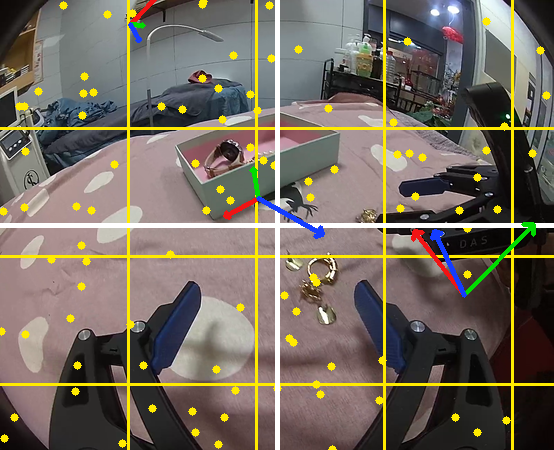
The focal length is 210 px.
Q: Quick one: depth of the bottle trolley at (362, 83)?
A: Roughly 76.7 cm from the viewpoint.
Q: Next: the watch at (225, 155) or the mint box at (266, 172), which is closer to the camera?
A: It looks like the mint box is nearer.
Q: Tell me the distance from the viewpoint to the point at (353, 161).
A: Approximately 29.8 cm.
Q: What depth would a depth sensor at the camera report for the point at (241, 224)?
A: Approximately 21.6 cm.
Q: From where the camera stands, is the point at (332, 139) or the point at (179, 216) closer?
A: The closer one is the point at (179, 216).
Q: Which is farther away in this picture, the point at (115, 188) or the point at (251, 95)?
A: The point at (251, 95) is the farther one.
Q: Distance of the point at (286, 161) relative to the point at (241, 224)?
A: Close to 9.2 cm.
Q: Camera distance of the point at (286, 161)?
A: Looks like 24.1 cm.
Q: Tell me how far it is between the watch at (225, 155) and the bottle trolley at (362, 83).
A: Around 84.6 cm.
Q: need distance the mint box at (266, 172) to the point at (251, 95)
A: Around 136.7 cm.
